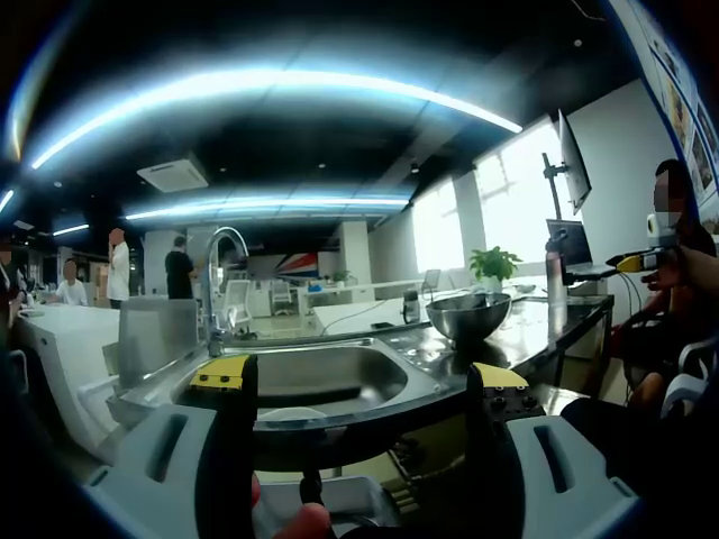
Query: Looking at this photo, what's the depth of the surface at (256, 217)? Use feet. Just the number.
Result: 14.5
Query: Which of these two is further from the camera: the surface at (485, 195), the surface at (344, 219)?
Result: surface at (344, 219)
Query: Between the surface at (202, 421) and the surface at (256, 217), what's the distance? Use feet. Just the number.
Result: 16.4
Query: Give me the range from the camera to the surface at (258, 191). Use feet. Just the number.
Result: 12.2
